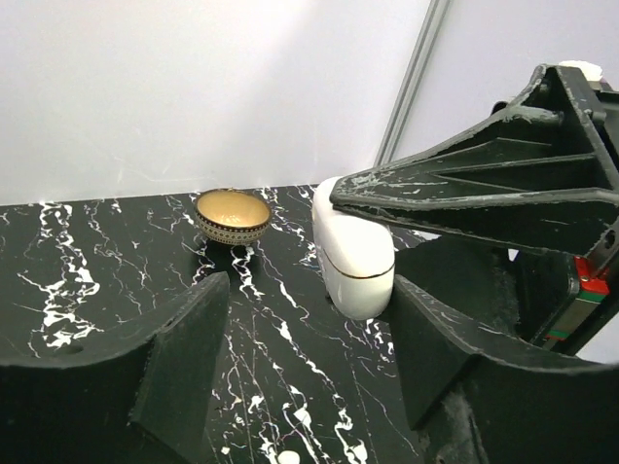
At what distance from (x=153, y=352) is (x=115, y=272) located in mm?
446

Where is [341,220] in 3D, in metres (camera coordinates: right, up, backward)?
(0.011, 0.004, -0.128)

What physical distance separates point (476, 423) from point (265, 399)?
0.339 m

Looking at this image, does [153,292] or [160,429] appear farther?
[153,292]

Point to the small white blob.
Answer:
(287, 458)

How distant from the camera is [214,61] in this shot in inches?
22.76

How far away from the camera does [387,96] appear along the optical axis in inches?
31.92

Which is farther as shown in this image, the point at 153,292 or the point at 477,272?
the point at 153,292

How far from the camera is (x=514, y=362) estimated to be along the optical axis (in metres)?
0.067

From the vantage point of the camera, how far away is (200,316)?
0.369ft

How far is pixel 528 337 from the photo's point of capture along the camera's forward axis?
141 millimetres

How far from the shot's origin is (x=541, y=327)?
0.134 m

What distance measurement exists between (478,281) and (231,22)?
0.548m

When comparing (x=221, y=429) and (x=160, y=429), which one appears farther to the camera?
(x=221, y=429)

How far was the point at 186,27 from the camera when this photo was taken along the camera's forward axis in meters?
0.530

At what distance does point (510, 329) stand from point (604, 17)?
61.9 cm

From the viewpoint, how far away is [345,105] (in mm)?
763

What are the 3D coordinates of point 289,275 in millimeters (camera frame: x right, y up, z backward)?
(-29, -63, -547)
